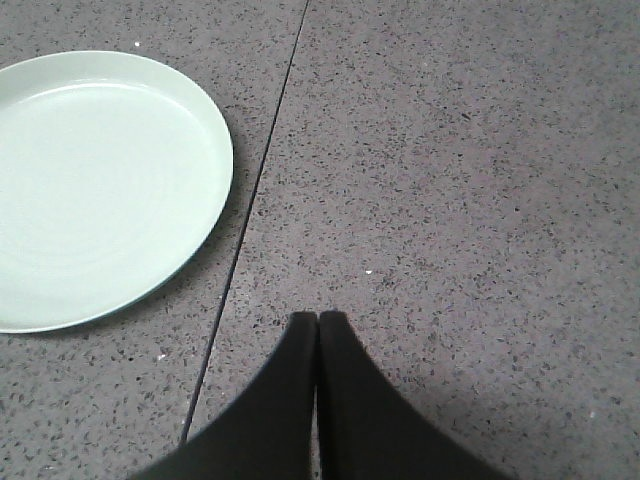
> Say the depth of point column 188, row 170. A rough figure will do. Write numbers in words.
Two hundred ninety-seven millimetres.
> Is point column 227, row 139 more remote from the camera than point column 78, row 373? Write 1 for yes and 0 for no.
1
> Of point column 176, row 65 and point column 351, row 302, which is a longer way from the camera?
Point column 176, row 65.
